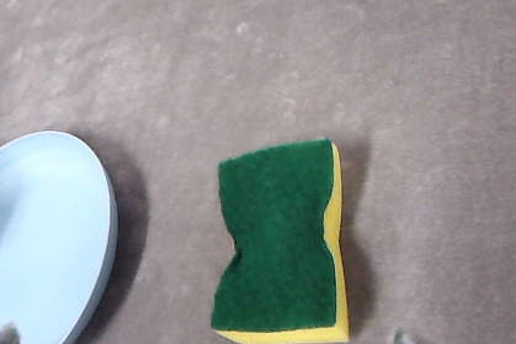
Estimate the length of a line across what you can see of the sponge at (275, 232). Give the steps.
Actual size ≈ 10.1 cm
Edges: (272, 148), (281, 342)
Size in pixels = √((281 - 272)² + (342 - 148)²) = 194 px
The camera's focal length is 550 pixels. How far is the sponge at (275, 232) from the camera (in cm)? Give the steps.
Depth = focal length × actual size / size in pixels = 550 × 10.1 / 194 = 28.6 cm
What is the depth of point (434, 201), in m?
0.275
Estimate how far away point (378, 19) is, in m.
0.329
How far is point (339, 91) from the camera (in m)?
0.326
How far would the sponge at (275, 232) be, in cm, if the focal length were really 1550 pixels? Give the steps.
Depth = focal length × actual size / size in pixels = 1550 × 10.1 / 194 = 80.7 cm
